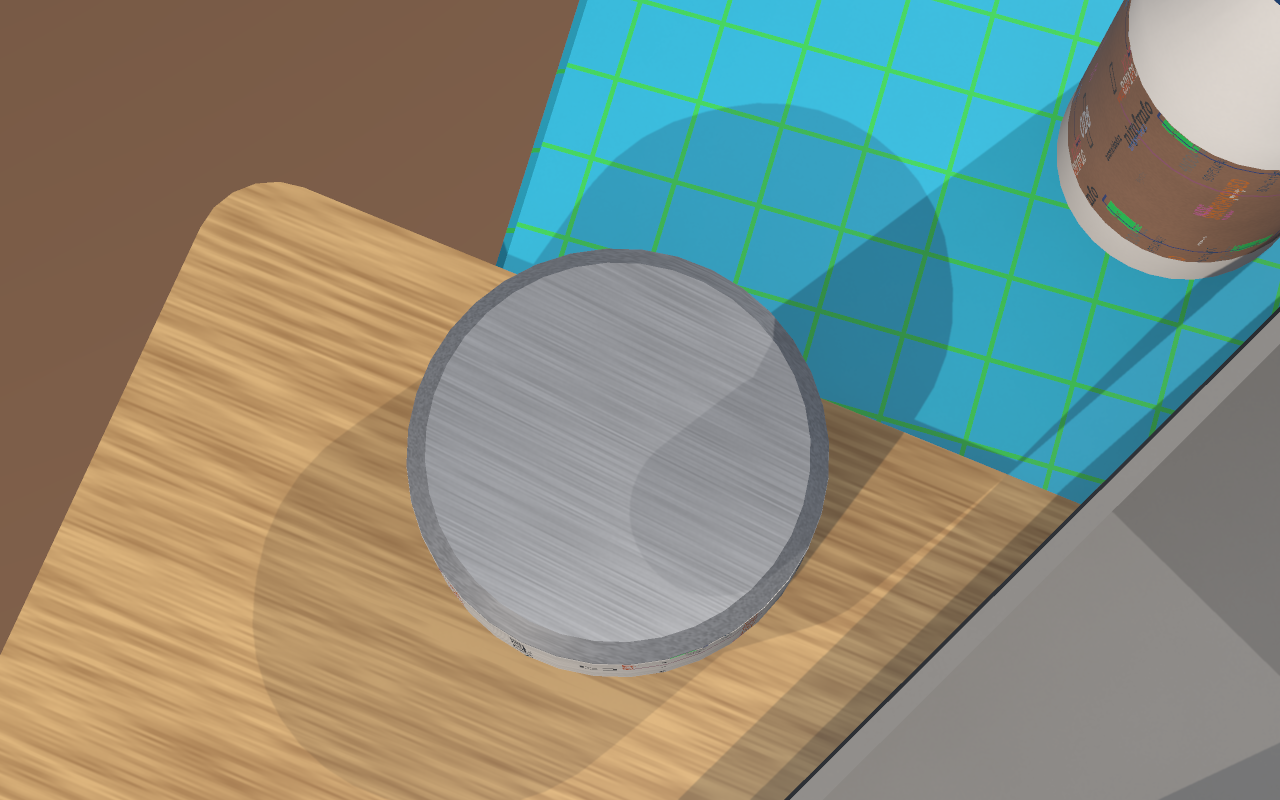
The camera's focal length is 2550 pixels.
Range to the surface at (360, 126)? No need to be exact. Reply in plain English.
Around 55 inches.
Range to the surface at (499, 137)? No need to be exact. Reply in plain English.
Around 55 inches.
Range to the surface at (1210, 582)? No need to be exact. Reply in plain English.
Around 21 inches.
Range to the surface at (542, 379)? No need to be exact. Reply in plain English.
Around 20 inches.
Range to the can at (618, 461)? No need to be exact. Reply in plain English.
Around 20 inches.
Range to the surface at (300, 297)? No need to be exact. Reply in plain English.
Around 22 inches.
